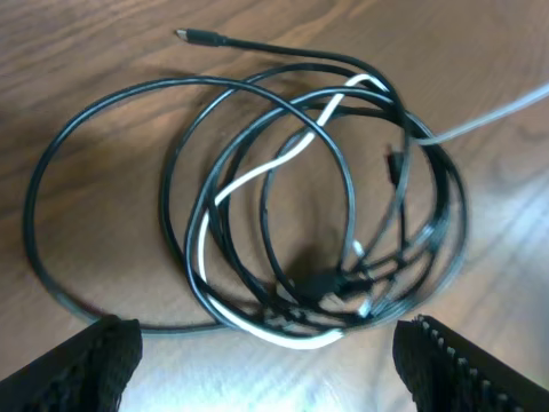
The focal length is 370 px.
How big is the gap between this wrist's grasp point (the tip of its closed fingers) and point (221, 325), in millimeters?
130

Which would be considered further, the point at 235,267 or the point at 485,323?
the point at 485,323

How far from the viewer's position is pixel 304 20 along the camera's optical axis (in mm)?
296

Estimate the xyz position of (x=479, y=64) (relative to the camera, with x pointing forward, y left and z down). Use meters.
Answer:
(0.373, -0.206, -0.142)

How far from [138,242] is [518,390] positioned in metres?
0.190

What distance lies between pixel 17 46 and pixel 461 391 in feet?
0.857

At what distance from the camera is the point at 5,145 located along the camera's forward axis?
0.638 ft

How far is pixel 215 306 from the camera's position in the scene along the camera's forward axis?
0.210 metres

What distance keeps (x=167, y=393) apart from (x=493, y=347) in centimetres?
25.4

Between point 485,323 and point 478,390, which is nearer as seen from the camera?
point 478,390

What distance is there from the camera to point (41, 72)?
0.688 ft

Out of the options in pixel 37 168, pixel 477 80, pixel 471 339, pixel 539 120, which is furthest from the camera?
pixel 539 120

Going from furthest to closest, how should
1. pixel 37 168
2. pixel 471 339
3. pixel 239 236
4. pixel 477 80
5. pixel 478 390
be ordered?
pixel 477 80 → pixel 471 339 → pixel 239 236 → pixel 37 168 → pixel 478 390

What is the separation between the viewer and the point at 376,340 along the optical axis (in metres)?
0.257

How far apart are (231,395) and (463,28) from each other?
39.7 centimetres

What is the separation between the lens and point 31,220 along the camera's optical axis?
0.190 metres

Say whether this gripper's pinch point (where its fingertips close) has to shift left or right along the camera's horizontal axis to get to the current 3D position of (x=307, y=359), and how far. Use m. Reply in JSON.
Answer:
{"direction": "right", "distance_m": 0.023}

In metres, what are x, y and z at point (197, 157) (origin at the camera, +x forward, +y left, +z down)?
(0.235, 0.049, -0.031)

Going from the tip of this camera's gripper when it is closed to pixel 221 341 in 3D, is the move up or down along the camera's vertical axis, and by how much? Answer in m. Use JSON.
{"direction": "down", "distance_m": 0.045}

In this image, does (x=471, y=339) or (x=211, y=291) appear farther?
(x=471, y=339)

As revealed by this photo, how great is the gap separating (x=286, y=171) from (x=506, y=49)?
0.311 m

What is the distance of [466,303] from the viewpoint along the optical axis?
29.7 cm

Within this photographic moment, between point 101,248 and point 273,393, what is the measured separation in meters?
0.131

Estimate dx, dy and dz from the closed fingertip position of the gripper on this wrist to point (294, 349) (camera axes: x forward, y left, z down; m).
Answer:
(0.138, -0.015, 0.056)

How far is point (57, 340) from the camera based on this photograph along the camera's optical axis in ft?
0.607

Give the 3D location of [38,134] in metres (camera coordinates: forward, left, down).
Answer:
(0.202, 0.130, -0.039)

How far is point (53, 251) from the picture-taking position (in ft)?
0.632
